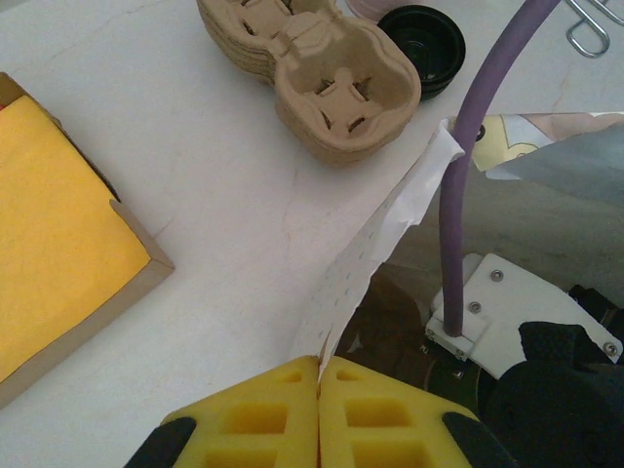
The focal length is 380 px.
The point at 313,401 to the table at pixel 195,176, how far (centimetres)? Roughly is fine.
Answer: 32
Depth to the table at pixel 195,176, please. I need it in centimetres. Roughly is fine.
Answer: 36
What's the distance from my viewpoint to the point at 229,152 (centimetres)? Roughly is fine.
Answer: 37
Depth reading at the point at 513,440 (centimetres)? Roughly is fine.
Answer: 10
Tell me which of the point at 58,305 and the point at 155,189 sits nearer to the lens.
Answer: point at 58,305
